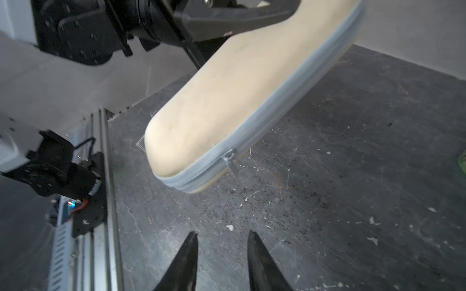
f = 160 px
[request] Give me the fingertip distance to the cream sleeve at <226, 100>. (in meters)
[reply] About 0.079 m.
